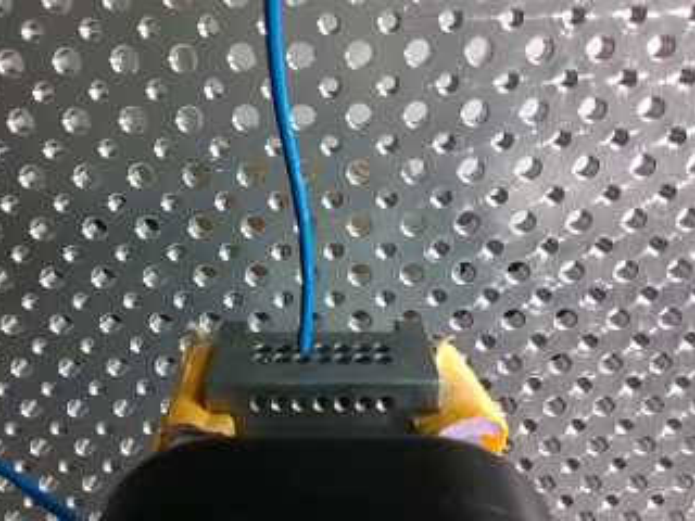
The estimated depth of the spot at pixel column 40, row 140 from the camera is 9.1 inches.
The estimated depth of the dark grey connector located at column 324, row 367 from the camera is 5.0 inches.
The estimated depth of the spot at pixel column 137, row 341 from the camera is 10.4 inches.
The estimated depth of the spot at pixel column 428, row 450 from the camera is 3.5 inches.
The estimated depth of the spot at pixel column 305, row 131 from the camera is 9.2 inches.
